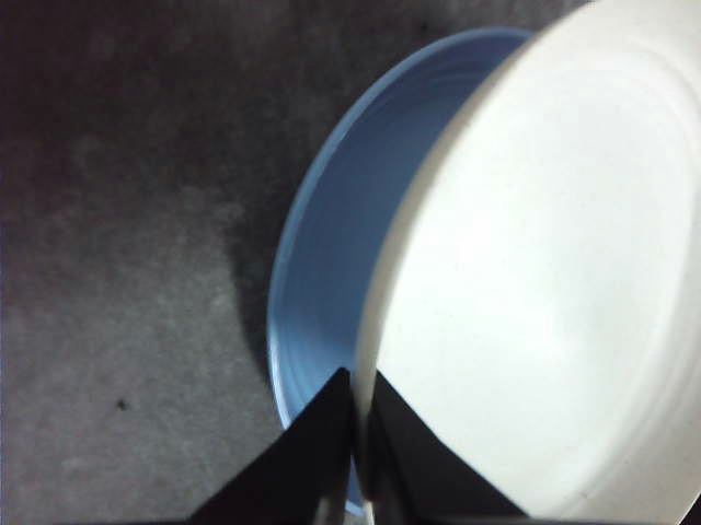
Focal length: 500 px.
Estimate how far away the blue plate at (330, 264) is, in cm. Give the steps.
Real size ≈ 13.1 cm
Edges: (271, 379), (455, 34)
Size in pixels = √((455 - 271)² + (379 - 34)²) = 391 px
Depth = focal length · real size / size in pixels = 500 · 13.1 / 391 = 16.8 cm
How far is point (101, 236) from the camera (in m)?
0.144
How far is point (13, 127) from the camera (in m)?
0.128
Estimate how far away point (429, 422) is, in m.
0.145
